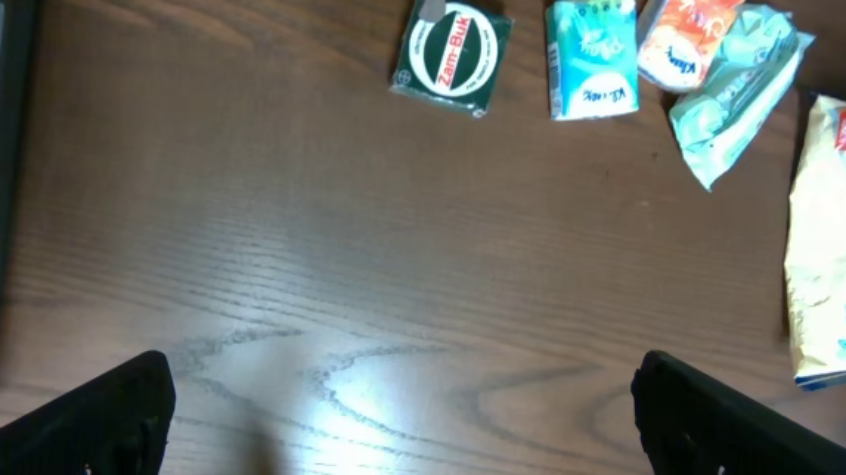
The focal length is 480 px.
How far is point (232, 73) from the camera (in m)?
0.304
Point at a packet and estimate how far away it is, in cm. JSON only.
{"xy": [591, 24], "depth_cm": 29.8}
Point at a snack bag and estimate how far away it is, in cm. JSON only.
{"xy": [827, 267], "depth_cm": 36.0}
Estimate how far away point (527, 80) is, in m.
0.327
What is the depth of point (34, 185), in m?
0.298
